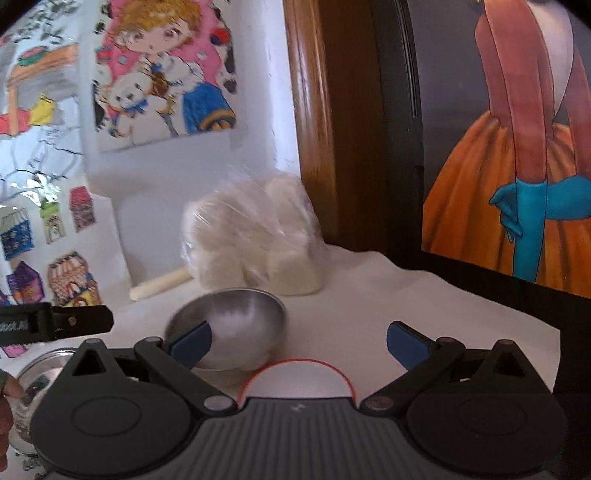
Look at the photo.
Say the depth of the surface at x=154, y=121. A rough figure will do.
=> About 0.35 m.
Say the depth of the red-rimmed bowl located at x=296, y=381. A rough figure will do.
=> About 0.20 m.
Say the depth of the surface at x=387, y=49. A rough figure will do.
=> About 0.49 m.
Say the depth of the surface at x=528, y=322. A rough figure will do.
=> About 0.23 m.
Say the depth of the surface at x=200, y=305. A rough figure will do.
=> About 0.28 m.
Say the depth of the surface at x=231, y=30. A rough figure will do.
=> About 0.39 m.
